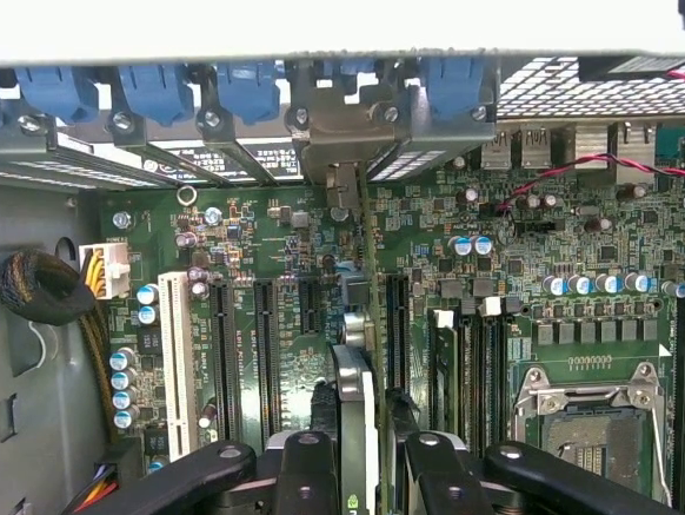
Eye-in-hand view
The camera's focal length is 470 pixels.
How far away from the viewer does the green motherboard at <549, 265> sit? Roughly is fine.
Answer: 22 cm.
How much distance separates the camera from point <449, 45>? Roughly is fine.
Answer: 7 cm.
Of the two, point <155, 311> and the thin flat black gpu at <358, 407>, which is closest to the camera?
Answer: The thin flat black gpu at <358, 407>.
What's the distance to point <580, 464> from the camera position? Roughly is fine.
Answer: 23 cm.
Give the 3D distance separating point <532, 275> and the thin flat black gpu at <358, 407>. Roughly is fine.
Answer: 13 cm.
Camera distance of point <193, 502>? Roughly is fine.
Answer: 9 cm.
